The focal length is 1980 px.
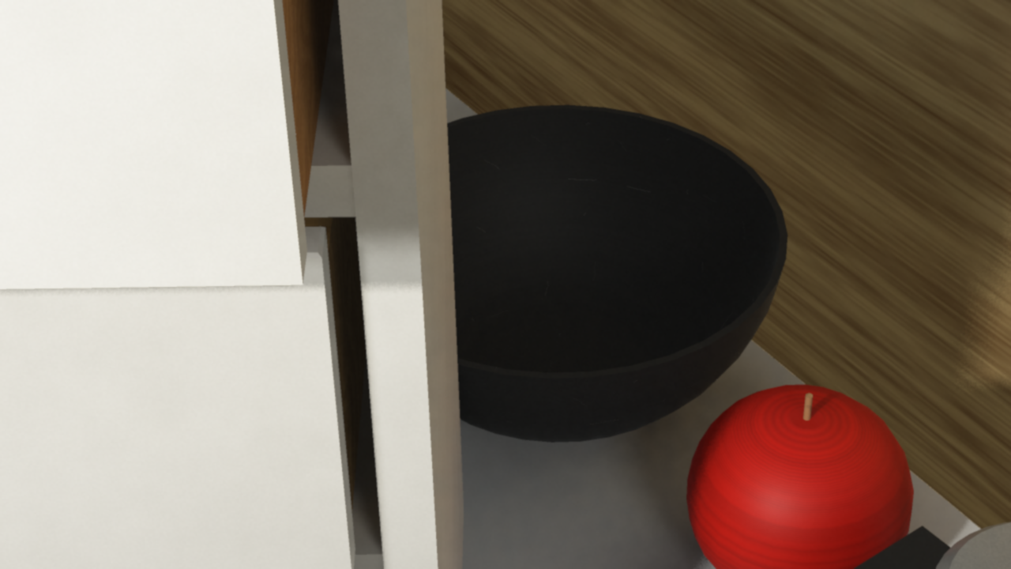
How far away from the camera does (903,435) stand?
102.4cm

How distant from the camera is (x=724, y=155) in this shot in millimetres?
810

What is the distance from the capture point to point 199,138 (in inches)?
15.63

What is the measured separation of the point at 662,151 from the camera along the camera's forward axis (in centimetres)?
83.3

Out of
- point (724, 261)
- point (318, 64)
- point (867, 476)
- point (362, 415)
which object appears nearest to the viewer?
point (318, 64)

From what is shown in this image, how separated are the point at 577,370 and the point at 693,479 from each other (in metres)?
0.123

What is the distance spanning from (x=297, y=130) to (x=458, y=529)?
291 mm

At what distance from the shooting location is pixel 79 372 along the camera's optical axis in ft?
1.579

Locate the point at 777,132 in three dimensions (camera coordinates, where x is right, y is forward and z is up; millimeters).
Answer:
(140, 1021, 78)

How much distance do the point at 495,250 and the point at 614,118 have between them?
2.99 inches

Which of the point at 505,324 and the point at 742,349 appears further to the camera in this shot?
the point at 505,324

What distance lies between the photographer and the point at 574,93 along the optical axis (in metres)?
1.184

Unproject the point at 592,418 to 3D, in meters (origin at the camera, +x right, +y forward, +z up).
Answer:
(0.032, 0.723, -0.049)

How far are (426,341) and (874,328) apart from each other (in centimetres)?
55.7

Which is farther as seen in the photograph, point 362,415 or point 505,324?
point 505,324

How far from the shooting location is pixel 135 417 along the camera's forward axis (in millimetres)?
490

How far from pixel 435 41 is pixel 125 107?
0.189m

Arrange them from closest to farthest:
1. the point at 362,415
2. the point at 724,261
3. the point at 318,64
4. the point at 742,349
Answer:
the point at 318,64 → the point at 362,415 → the point at 742,349 → the point at 724,261

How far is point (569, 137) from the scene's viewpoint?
2.768 feet

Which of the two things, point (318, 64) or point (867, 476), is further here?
point (867, 476)

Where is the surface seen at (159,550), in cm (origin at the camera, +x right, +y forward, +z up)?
(-9.0, 51.9, -7.0)

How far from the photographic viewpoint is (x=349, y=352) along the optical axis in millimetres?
549

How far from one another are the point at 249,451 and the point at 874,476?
0.258 meters
